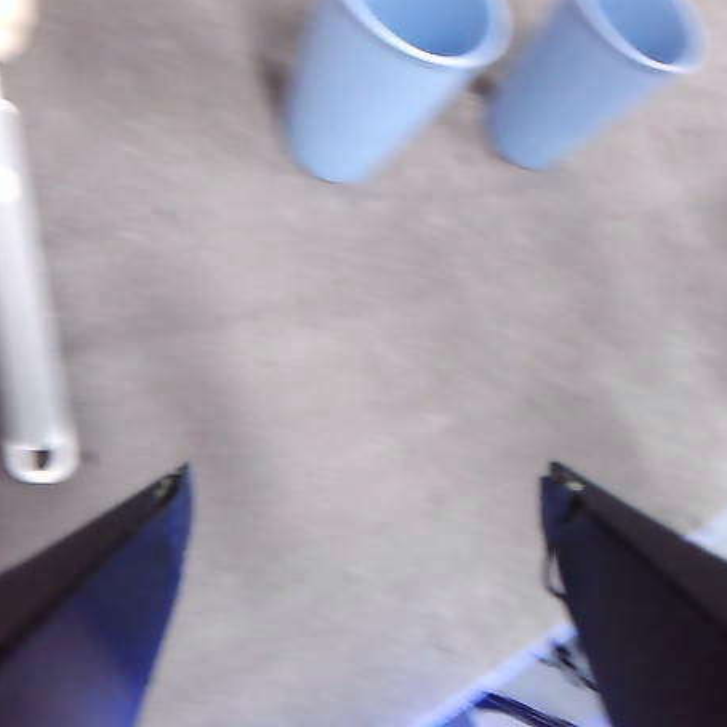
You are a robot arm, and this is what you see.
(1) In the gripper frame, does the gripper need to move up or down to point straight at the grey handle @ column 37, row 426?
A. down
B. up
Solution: A.
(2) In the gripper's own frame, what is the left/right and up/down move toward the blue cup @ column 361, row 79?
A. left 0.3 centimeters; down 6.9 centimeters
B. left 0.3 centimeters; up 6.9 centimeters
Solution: B.
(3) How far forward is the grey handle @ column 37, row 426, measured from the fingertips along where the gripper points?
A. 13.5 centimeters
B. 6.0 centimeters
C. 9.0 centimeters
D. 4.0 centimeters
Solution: A.
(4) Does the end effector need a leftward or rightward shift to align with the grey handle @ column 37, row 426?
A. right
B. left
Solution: B.
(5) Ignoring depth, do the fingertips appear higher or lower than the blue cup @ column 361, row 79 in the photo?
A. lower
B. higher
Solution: A.
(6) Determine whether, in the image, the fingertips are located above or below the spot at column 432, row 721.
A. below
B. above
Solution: B.
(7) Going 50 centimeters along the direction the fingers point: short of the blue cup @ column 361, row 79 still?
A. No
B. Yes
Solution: A.
